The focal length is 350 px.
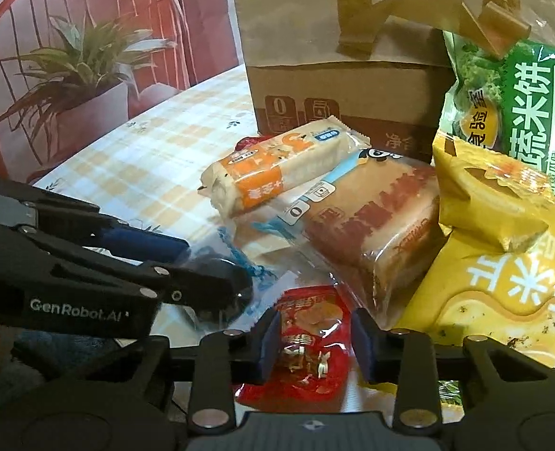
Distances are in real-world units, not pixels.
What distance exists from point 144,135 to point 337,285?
14.79 inches

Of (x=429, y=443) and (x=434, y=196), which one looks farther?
(x=434, y=196)

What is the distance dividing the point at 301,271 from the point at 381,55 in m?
0.175

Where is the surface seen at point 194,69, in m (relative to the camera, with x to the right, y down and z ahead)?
(-0.168, -0.304, 0.635)

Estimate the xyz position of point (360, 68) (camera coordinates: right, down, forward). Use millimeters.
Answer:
(65, -128, 261)

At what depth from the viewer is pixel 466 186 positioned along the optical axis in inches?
5.40

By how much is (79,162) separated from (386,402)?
1.558ft

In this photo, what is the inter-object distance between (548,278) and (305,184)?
0.171m

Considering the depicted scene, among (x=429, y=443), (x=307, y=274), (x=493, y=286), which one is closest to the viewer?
(x=429, y=443)

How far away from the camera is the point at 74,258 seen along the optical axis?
12.0 centimetres

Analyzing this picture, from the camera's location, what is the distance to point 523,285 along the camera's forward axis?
0.112 m

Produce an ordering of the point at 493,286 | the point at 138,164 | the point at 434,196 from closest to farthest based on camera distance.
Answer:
the point at 493,286 → the point at 434,196 → the point at 138,164

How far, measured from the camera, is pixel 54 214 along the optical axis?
168 mm

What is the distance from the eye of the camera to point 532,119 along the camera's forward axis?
0.152m

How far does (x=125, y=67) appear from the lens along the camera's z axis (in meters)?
0.530

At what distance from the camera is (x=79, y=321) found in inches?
4.22

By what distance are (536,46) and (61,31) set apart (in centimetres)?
59.8

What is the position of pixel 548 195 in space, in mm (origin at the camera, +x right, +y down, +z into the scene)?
(127, -15, 132)

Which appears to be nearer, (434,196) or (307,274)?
(434,196)

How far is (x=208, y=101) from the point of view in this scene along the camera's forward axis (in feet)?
1.674

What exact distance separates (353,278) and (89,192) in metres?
0.326

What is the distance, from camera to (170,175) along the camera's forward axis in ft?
1.152
